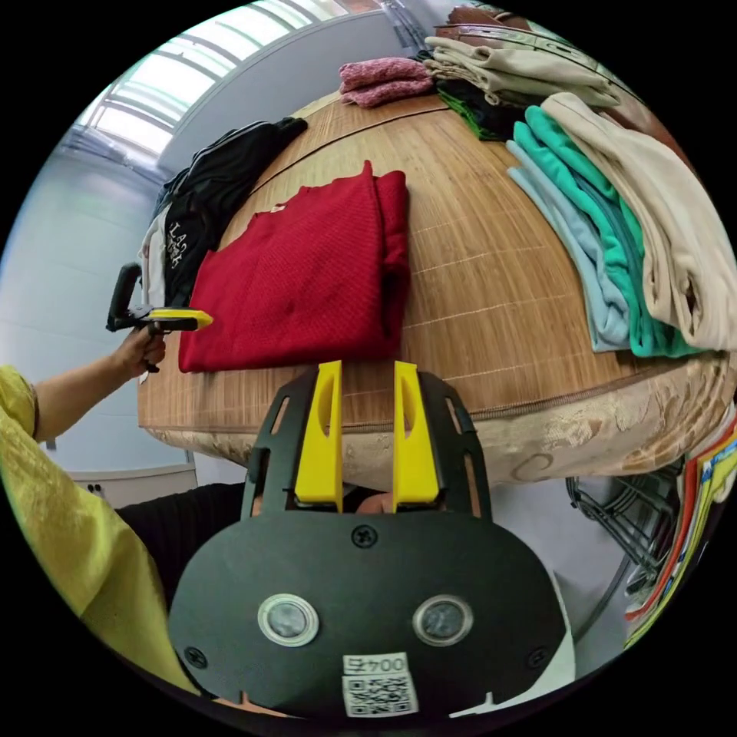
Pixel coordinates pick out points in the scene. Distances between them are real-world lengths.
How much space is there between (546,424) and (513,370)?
0.216ft

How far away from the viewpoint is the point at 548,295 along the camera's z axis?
17.8 centimetres

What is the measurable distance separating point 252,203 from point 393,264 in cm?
59.9

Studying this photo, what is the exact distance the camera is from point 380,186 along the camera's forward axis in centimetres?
24.5

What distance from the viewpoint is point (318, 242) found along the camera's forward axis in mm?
275

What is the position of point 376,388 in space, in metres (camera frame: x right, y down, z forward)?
(0.008, 0.016, 0.245)

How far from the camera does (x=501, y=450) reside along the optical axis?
0.184 m

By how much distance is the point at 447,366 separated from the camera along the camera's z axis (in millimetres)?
216

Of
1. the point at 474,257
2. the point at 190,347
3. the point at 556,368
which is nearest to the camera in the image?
the point at 556,368

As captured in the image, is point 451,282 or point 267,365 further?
point 267,365

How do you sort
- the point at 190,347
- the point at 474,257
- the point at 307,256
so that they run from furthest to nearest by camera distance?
the point at 190,347, the point at 307,256, the point at 474,257

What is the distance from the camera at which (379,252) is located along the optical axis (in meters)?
0.218

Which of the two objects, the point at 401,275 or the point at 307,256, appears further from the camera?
the point at 307,256

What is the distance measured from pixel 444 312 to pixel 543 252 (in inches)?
6.03

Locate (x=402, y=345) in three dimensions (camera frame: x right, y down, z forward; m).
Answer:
(0.038, -0.033, 0.240)

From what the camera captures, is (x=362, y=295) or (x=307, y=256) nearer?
(x=362, y=295)

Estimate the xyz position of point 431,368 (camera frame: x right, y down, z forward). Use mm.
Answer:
(66, -7, 222)

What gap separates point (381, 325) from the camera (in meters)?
0.219

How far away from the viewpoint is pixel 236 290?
1.177 ft

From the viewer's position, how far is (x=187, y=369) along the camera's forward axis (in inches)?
16.35

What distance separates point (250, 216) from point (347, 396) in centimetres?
59.3

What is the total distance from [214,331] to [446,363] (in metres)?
0.440
